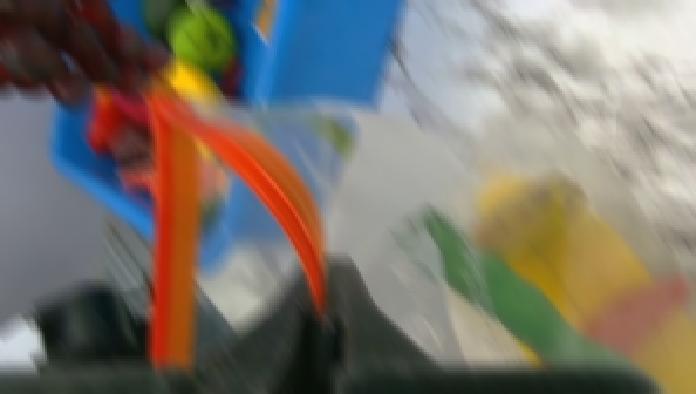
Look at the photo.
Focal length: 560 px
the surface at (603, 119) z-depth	317 millimeters
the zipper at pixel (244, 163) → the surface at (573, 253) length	219 millimeters
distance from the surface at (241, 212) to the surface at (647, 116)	246 millimeters
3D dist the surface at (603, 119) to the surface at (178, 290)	260 millimeters
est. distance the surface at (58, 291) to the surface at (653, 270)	751 millimeters
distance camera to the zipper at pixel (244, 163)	139 millimeters
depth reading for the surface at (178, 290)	163 millimeters
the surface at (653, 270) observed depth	282 millimeters
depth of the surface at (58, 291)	773 millimeters
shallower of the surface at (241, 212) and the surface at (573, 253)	The surface at (573, 253)
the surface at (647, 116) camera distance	300 millimeters
